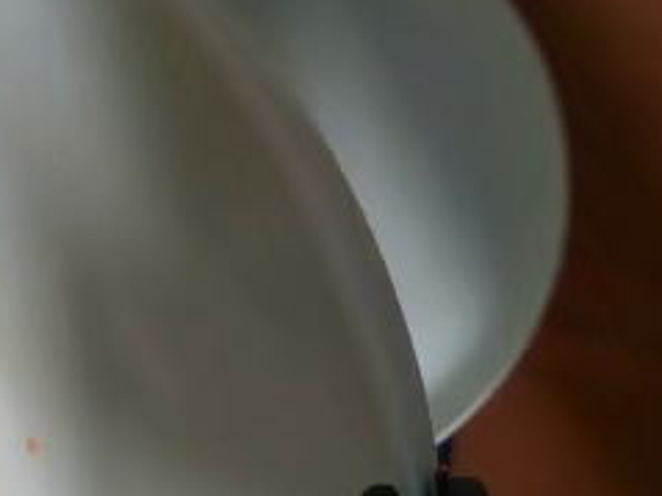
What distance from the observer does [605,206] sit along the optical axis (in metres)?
0.336

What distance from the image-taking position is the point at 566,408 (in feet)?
1.065

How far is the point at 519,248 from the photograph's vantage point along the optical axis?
0.261 metres

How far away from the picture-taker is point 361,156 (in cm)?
27.1

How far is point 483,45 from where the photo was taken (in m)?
0.267

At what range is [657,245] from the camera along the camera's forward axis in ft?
1.119

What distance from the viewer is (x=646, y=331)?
33.7cm

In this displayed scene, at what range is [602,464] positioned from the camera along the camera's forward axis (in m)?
0.327

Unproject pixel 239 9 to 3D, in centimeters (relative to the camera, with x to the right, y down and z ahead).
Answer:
(-2.6, -7.0, 26.3)

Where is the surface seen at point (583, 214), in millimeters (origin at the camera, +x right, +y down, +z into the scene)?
(95, -13, 333)

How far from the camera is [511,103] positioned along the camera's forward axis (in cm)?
26.6
